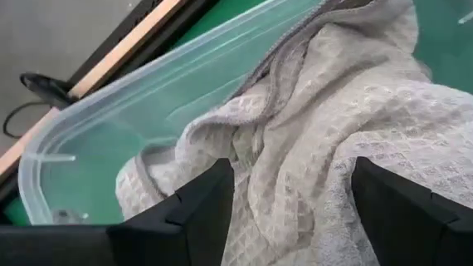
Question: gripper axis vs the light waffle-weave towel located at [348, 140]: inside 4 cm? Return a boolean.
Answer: True

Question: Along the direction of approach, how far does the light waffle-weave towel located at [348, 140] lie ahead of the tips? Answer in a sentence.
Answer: Measured along the approach axis, the fingertips are short of the light waffle-weave towel located at [348, 140] by 1.2 cm.

